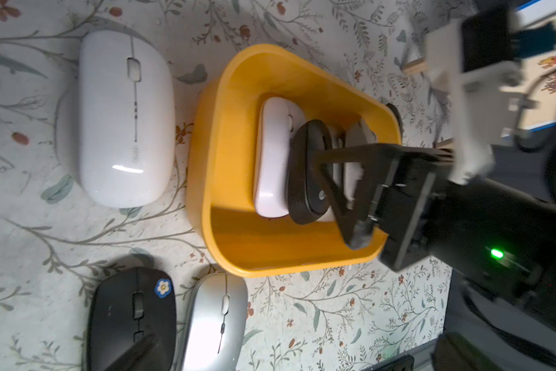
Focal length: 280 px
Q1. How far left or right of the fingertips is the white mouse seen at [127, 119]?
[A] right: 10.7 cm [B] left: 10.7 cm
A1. [B] left: 10.7 cm

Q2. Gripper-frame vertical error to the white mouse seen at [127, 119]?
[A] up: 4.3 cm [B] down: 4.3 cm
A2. [A] up: 4.3 cm

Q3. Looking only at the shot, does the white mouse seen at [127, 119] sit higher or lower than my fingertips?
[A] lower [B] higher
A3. [B] higher

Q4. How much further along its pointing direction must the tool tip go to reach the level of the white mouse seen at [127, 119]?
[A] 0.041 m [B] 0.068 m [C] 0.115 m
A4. [C] 0.115 m

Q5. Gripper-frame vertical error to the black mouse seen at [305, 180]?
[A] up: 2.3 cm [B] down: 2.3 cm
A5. [B] down: 2.3 cm

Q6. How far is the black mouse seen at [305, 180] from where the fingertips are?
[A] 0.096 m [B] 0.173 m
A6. [B] 0.173 m

